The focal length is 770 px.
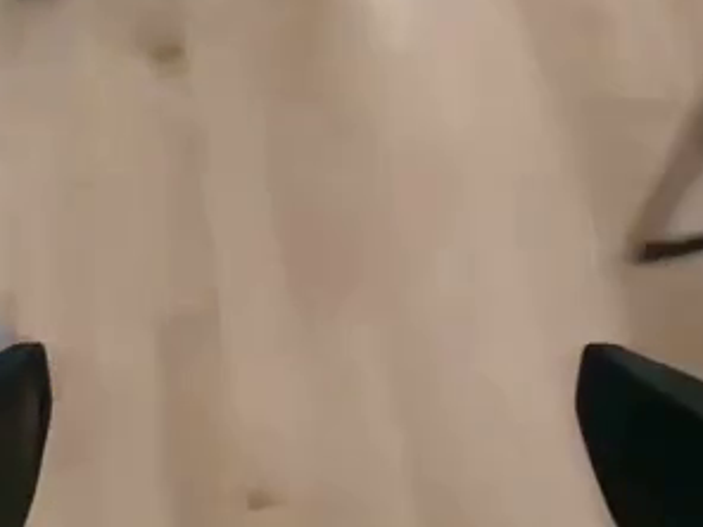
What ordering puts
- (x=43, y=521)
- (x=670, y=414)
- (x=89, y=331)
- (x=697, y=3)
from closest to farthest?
(x=670, y=414), (x=43, y=521), (x=89, y=331), (x=697, y=3)

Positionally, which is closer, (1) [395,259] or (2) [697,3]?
(1) [395,259]

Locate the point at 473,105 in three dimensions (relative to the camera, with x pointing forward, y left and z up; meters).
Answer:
(0.532, -0.080, 0.106)

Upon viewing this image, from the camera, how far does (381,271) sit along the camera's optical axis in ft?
1.611

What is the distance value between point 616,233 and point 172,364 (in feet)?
0.928

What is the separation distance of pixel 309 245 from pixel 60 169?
202 millimetres

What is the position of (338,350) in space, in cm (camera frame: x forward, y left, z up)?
(47.4, 1.0, -5.3)

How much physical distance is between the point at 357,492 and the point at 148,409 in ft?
0.453

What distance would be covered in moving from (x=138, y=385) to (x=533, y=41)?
352mm

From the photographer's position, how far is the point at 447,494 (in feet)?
1.427

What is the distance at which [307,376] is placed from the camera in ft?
1.539

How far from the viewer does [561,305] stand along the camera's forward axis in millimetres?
472

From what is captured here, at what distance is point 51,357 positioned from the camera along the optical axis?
1.610 feet

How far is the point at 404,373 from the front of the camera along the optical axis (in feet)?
1.522

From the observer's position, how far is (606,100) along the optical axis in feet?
1.716

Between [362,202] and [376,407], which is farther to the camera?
[362,202]

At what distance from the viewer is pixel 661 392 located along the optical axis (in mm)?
96

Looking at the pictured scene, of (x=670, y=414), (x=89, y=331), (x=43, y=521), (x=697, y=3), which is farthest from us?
(x=697, y=3)

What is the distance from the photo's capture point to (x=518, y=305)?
1.554 feet

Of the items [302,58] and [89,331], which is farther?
[302,58]

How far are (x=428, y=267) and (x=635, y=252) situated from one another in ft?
0.393

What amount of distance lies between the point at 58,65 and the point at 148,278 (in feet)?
0.698

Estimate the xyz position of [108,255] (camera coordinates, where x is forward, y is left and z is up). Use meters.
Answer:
(0.516, 0.168, 0.006)
